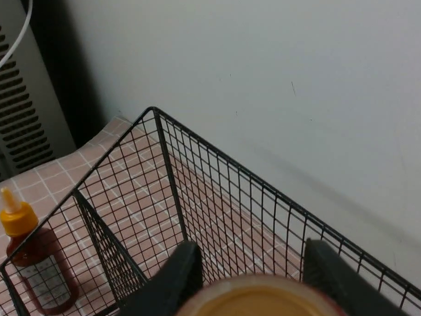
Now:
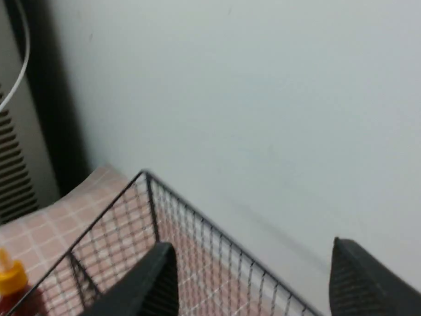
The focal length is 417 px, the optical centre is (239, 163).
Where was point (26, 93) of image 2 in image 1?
[32, 40]
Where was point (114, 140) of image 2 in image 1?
[125, 85]
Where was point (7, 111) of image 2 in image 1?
[14, 62]
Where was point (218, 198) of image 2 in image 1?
[234, 137]
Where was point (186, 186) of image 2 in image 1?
[201, 128]
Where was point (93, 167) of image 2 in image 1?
[107, 118]
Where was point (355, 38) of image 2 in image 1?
out of view
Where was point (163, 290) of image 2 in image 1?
on the gripper
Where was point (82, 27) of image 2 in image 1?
out of view
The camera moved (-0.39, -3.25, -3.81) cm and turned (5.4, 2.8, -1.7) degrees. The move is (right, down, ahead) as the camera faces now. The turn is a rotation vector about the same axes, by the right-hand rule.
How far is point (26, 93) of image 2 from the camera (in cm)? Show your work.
Match in image 1: (32, 40)
Lens distortion: small
With the camera's turn undone = (32, 40) rotated by (-5.4, -2.8, 1.7) degrees = (15, 73)
Parallax in y = 73 - 93 = -20 px
Pixels from centre = 73 - 163 = -90 px
Depth = (focal length * move down - pixels from centre * move ahead) / parallax = (417 * (-3.25) - (-90) * (-3.81)) / (-20) = (-1355.25 - 342.9) / (-20) = -1698.15 / (-20) = 84.9 cm
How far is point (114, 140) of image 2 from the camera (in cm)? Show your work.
Match in image 1: (125, 85)
Lens distortion: small
With the camera's turn undone = (125, 85) rotated by (-5.4, -2.8, 1.7) degrees = (106, 121)
Parallax in y = 121 - 140 = -19 px
Pixels from centre = 121 - 163 = -42 px
Depth = (focal length * move down - pixels from centre * move ahead) / parallax = (417 * (-3.25) - (-42) * (-3.81)) / (-19) = (-1355.25 - 160.02) / (-19) = -1515.27 / (-19) = 79.8 cm
